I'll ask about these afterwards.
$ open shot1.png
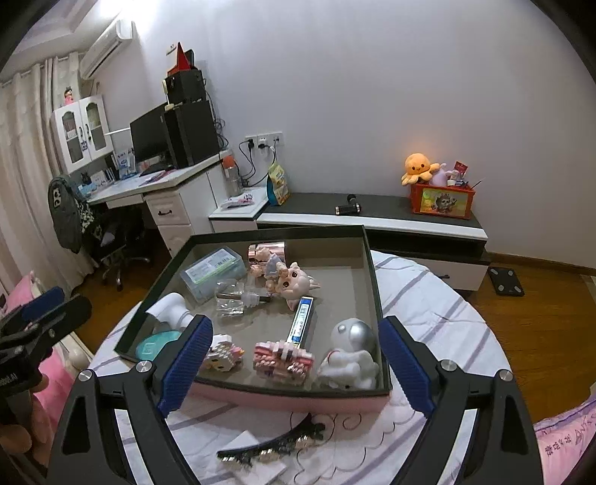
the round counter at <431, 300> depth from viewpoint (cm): 25.6
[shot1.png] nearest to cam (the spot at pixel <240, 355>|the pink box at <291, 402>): pink box at <291, 402>
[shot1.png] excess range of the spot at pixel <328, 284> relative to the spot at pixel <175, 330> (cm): 7.9
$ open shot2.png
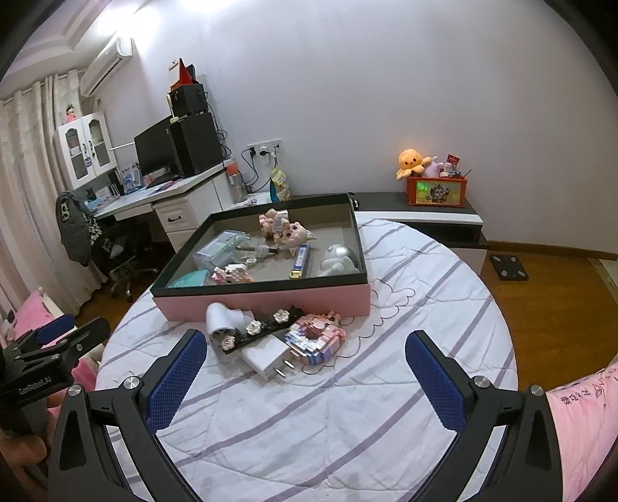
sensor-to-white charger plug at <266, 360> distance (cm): 21.3
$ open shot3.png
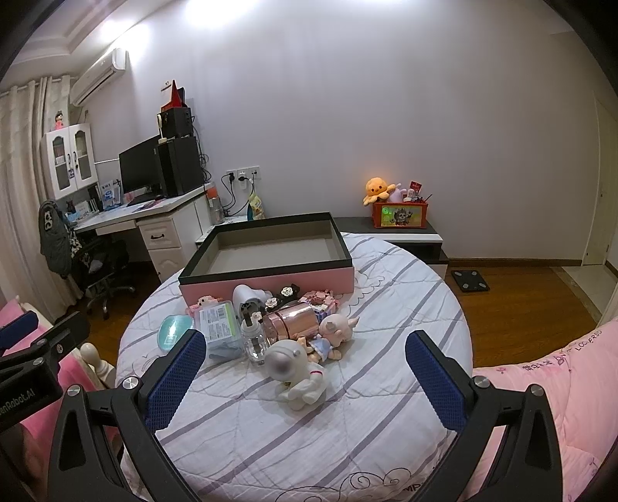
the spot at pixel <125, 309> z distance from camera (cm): 152.2
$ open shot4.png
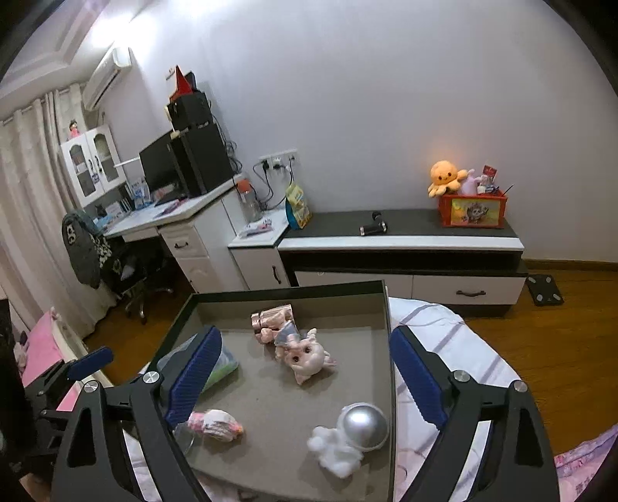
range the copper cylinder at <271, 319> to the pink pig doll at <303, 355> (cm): 5.9
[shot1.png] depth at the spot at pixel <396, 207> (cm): 113.1
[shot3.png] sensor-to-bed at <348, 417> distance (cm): 19.5
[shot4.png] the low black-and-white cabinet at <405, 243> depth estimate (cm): 92.6
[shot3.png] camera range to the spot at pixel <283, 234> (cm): 56.2
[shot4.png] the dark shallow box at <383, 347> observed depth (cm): 25.2
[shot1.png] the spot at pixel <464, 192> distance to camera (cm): 90.4
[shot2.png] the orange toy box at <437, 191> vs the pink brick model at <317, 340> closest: pink brick model
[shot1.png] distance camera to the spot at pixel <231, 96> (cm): 119.5
